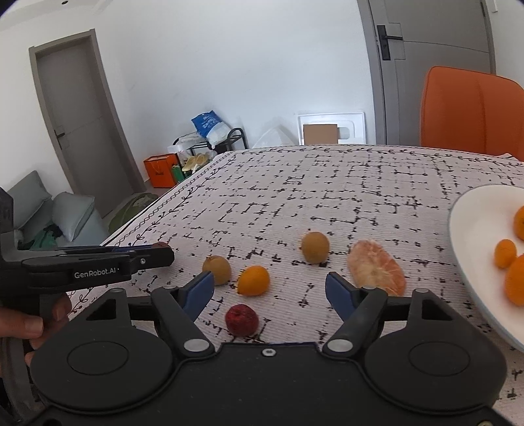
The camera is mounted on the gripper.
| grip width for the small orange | 2.7 centimeters. |
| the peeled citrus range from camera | 17.0 centimeters. |
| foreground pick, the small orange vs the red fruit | The red fruit. |
